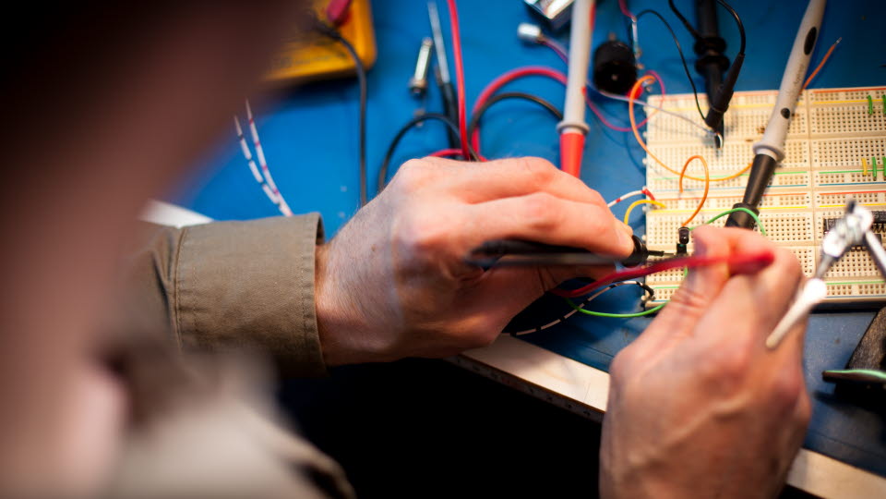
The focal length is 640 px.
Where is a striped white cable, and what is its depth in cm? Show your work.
Position in the image: (581, 307)
Edges: (502, 333), (640, 283)
Apparent size = √((640 − 502)² + (333 − 283)²) = 147 px
Physical size ≈ 6.6 cm
Distance from the camera = focal length × physical size ÷ apparent size = 640 × 6.6 ÷ 147 = 28.7 cm
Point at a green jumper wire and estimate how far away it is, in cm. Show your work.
Position in the image: (685, 273)
Edges: (592, 315), (755, 213)
Apparent size = √((755 − 592)² + (315 − 213)²) = 192 px
Physical size ≈ 8.4 cm
Distance from the camera = focal length × physical size ÷ apparent size = 640 × 8.4 ÷ 192 = 28.0 cm
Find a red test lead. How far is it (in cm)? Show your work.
Position in the image: (676, 262)
Edges: (550, 290), (773, 255)
Apparent size = √((773 − 550)² + (290 − 255)²) = 226 px
Physical size ≈ 7.3 cm
Distance from the camera = focal length × physical size ÷ apparent size = 640 × 7.3 ÷ 226 = 20.7 cm
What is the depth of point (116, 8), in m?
0.120
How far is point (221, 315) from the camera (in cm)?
27.4
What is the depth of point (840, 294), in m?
0.267
